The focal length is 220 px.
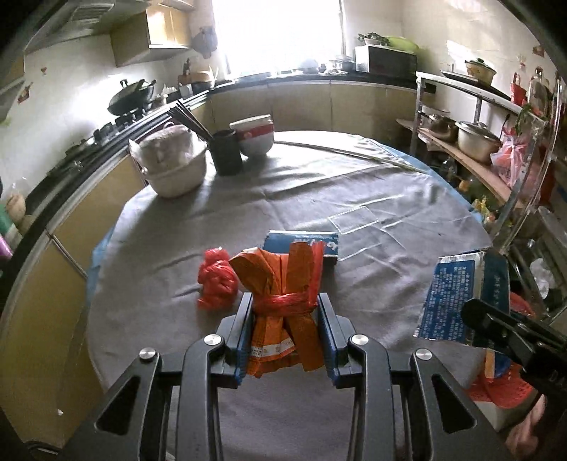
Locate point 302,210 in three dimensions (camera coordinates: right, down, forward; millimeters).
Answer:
(35, -59, 388)

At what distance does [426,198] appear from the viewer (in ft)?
1.258

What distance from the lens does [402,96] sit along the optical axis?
114.3 cm

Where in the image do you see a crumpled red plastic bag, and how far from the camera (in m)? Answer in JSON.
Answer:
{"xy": [217, 278], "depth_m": 0.255}

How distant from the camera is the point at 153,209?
45.9cm

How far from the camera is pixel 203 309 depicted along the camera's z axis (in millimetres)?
269

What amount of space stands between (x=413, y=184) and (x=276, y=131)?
126.6 centimetres

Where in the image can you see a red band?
(285, 304)

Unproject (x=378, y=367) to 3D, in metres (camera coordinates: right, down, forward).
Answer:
(0.033, 0.043, 0.061)

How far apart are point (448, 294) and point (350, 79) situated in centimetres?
158.9

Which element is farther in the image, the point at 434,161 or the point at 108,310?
the point at 434,161

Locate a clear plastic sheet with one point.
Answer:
(354,221)

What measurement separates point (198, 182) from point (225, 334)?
48.1 cm

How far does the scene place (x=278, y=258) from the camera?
0.110 meters

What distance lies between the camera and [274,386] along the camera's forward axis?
0.641ft

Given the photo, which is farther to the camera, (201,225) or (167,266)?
(201,225)

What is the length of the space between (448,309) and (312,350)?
11.3 centimetres

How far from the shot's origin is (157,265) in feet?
1.087

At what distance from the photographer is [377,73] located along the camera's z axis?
116.7 centimetres

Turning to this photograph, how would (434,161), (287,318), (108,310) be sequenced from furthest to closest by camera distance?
(434,161) > (108,310) > (287,318)

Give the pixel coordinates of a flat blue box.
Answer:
(301, 241)

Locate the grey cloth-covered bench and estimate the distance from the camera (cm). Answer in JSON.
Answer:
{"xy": [354, 198], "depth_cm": 39.9}
